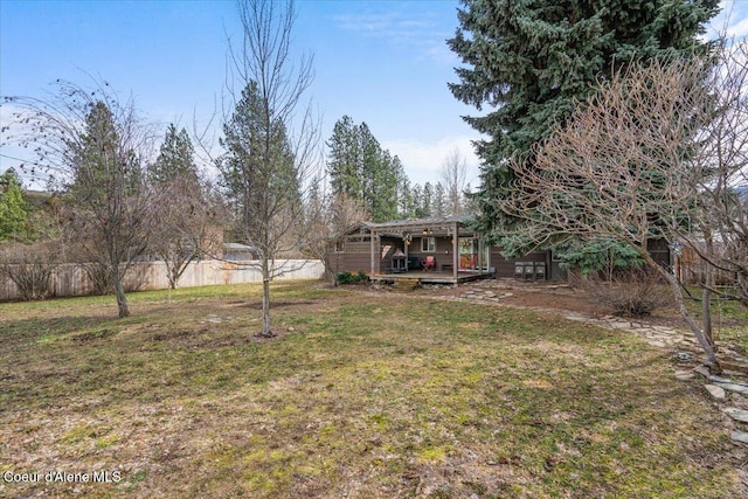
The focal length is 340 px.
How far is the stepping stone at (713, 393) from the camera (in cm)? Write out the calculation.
Opposite edges: (703, 387), (726, 393)
Physical size ≈ 23.4 cm
Size in the image = sqrt((726 - 703)^2 + (393 - 387)^2) = 24 px
Distance from the camera = focal length * physical size / size in the image = 340 * 23.4 / 24 = 331.5 cm
